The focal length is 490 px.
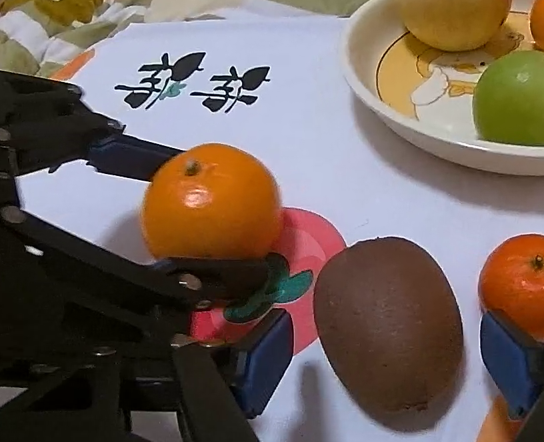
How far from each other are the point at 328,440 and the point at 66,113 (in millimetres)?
167

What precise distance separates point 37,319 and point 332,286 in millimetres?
84

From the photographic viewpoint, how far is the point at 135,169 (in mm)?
217

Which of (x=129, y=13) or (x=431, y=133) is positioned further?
(x=129, y=13)

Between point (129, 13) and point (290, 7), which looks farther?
point (129, 13)

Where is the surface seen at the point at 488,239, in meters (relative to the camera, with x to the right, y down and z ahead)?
(0.092, 0.008, 0.199)

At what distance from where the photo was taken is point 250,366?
10.3 cm

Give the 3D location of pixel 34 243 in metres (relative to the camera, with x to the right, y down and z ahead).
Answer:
(-0.072, 0.007, 0.137)

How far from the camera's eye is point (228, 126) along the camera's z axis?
29.6 cm

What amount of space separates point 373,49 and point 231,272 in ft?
0.582

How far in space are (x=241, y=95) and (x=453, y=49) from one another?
137 millimetres

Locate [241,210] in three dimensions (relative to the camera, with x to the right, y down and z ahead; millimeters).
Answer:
(-12, -4, 189)

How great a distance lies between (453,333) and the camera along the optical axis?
5.30 inches

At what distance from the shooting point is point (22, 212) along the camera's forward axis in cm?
14.1

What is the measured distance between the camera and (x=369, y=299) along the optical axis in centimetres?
13.7

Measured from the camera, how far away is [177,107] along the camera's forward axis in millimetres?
325

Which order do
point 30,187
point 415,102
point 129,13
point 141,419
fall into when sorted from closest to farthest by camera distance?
point 141,419, point 415,102, point 30,187, point 129,13

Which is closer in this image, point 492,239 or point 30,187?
point 492,239

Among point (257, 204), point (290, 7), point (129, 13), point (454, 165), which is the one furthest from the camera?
point (129, 13)

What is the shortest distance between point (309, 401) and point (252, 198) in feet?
0.260

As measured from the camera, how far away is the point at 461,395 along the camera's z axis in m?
0.160

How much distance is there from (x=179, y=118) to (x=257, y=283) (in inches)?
6.42

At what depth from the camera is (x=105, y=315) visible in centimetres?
13.5
